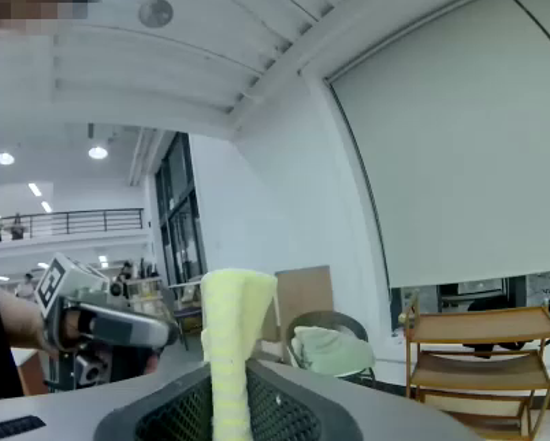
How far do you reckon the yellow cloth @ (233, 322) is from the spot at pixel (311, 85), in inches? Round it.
80 inches.

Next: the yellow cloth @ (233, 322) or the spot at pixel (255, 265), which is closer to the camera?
The yellow cloth @ (233, 322).

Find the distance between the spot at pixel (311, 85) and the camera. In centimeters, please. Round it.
169 centimeters.

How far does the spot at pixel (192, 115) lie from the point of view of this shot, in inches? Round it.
80 inches.

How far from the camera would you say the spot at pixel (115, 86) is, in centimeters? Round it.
148 centimeters.

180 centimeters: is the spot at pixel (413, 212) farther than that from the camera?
No.

